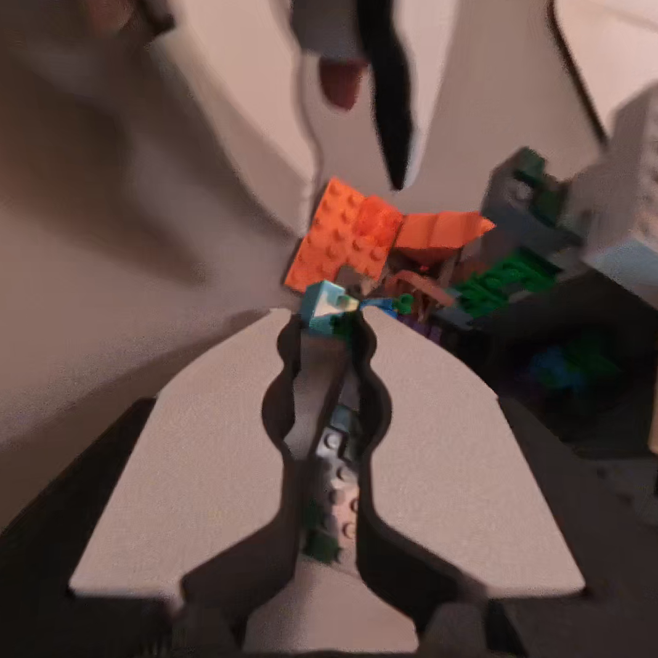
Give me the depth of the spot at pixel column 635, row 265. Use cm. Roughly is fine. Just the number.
11
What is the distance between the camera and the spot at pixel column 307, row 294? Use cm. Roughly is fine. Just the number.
15
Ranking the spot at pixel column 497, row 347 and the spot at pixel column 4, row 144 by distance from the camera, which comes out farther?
spot at pixel column 497, row 347
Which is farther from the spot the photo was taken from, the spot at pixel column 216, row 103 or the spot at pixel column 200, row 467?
spot at pixel column 216, row 103
